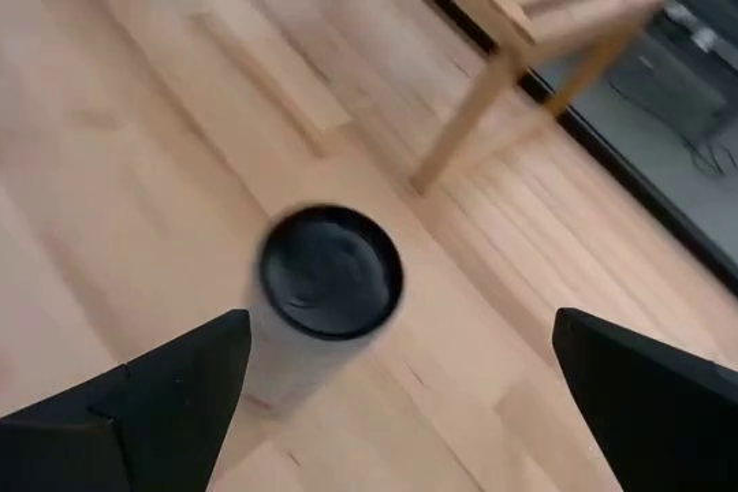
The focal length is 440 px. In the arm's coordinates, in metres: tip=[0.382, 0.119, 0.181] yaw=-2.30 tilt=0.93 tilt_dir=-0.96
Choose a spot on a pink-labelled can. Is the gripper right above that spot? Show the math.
Pink-labelled can: at (328, 279)
Where the gripper would land: (290, 436)
Error right in the image ≈ -0.011 m (measured parallel to the ground, though from here the point appears right of the landing spot)
Error up in the image ≈ 0.030 m
Image right, in the arm's axes = (cos(yaw), sin(yaw)) = (cos(-2.30), sin(-2.30)) = (-0.666, -0.746)
Image up, in the arm's axes = (-sin(yaw), cos(yaw)) = (0.746, -0.666)
Move = error right × image right + error up × image up = -0.011 × (-0.666, -0.746) + 0.030 × (0.746, -0.666) = (0.030, -0.012) m
Target = tip + move = (0.382, 0.119) + (0.030, -0.012) = (0.412, 0.107) m
Distance to move = √(0.030² + (-0.012)²) = 0.032 m
Lined up (within 0.02 m)? 0.032 ≥ 0.02, so no
